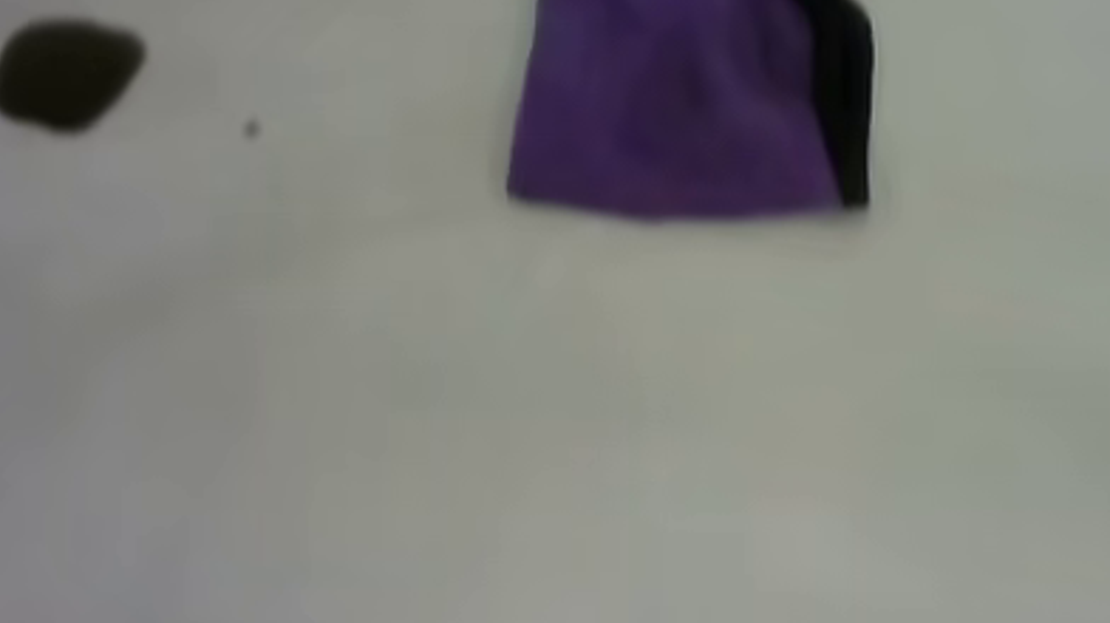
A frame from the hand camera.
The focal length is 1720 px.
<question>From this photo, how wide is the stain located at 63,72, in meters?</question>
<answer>0.044</answer>
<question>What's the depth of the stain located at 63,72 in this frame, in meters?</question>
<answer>0.597</answer>
